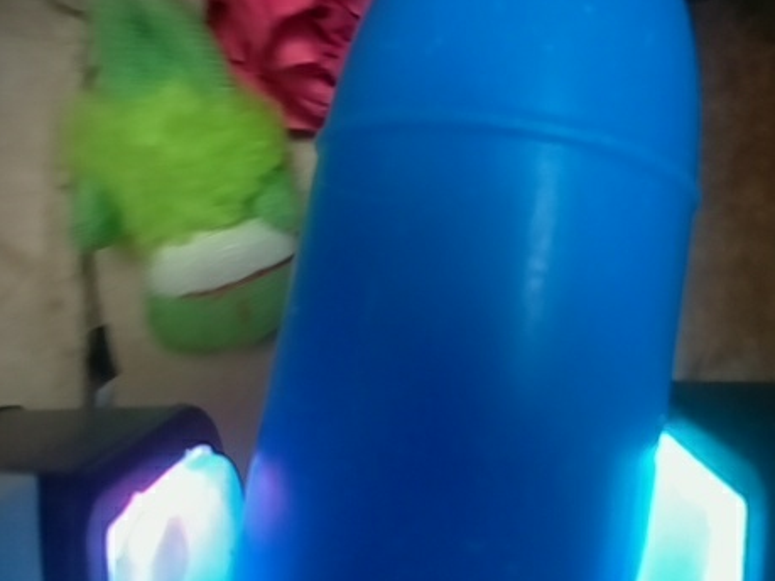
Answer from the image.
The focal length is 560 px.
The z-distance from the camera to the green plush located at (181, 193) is 10.6 centimeters.
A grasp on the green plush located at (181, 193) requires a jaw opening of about 4.6 centimeters.
